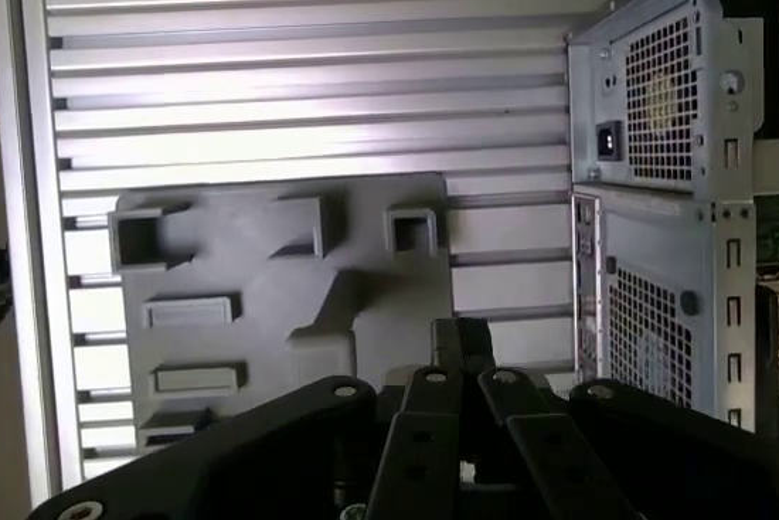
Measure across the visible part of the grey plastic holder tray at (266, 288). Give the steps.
Actual size ≈ 21.5 cm
Opposite edges: (126, 321), (449, 287)
Apparent size = √((449 - 126)² + (321 - 287)²) = 325 px
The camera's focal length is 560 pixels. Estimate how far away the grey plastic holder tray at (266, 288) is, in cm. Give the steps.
Distance from the camera = focal length × actual size / apparent size = 560 × 21.5 / 325 = 37.0 cm
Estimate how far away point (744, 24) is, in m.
0.207
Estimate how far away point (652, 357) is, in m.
0.263
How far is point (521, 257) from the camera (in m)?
0.381
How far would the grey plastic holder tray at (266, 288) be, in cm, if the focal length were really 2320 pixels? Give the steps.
Distance from the camera = focal length × actual size / apparent size = 2320 × 21.5 / 325 = 153.5 cm
